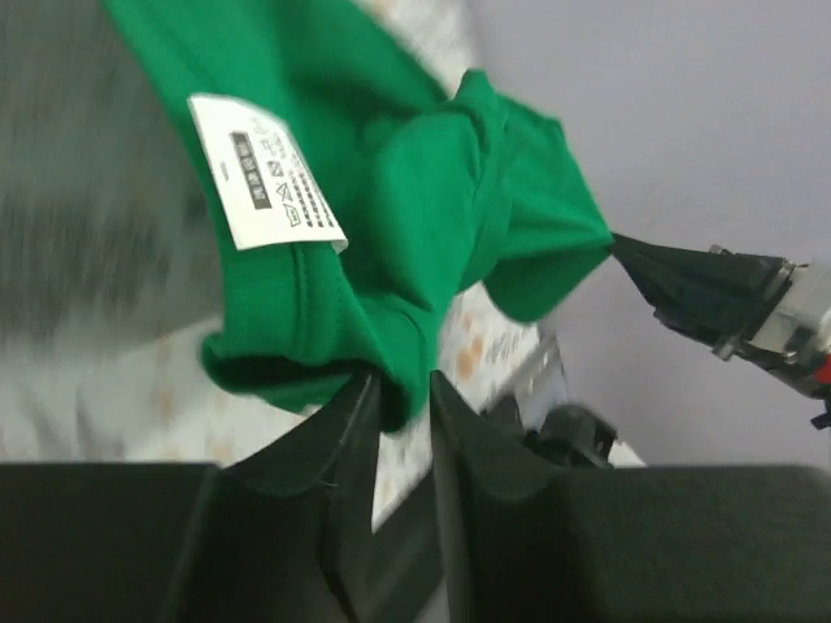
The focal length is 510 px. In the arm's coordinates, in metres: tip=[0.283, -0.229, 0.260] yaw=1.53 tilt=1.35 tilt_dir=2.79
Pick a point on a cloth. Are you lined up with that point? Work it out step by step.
Cloth: at (455, 194)
Going straight down, the gripper lands at: (72, 423)
Offset right in the image ≈ 0.057 m
Offset up in the image ≈ 0.094 m
Image right, in the arm's axes = (cos(yaw), sin(yaw)) = (cos(1.53), sin(1.53)) = (0.041, 0.999)
Image up, in the arm's axes = (-sin(yaw), cos(yaw)) = (-0.999, 0.041)
Move = offset right × image right + offset up × image up = 0.057 × (0.041, 0.999) + 0.094 × (-0.999, 0.041) = (-0.092, 0.061) m
Goal = tip + move = (0.283, -0.229) + (-0.092, 0.061) = (0.191, -0.168) m
Length of the move = √((-0.092)² + 0.061²) = 0.110 m
Lined up (within 0.02 m)? 0.110 ≥ 0.02, so no
